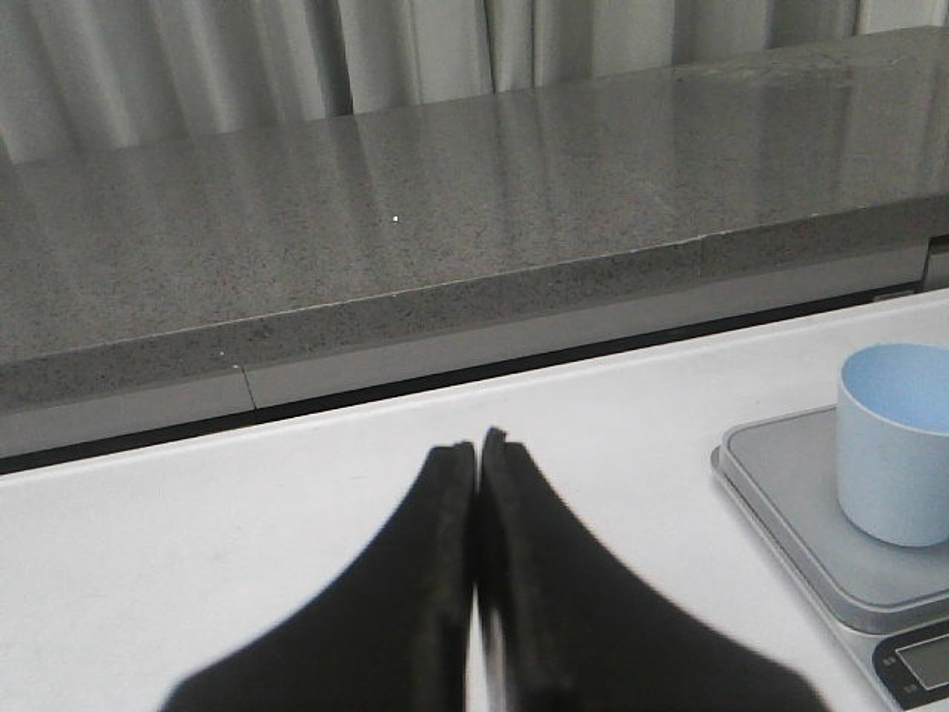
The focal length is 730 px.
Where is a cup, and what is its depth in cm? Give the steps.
Position in the image: (894, 384)
Edge pixels: (892, 344), (892, 543)
Size in the image = 543 - 344 = 199 px
Real size ~ 9.9 cm
Distance from the camera = focal length * real size / size in the image = 730 * 9.9 / 199 = 36.3 cm
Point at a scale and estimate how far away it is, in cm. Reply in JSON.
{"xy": [878, 592], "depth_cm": 35.0}
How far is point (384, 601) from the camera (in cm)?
7.2
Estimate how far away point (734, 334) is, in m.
0.62
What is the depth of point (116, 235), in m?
0.72
